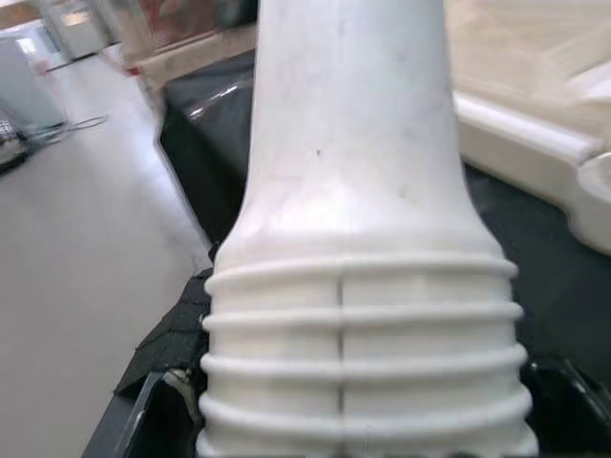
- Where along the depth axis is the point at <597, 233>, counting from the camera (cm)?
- 20.5 centimetres
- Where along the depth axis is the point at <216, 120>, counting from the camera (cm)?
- 50.6 centimetres
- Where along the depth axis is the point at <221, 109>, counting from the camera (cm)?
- 53.0 centimetres
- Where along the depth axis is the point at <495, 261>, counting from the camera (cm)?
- 6.3 centimetres
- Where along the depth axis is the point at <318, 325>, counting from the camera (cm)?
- 5.6 centimetres
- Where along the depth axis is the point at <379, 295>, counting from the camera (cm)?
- 5.7 centimetres
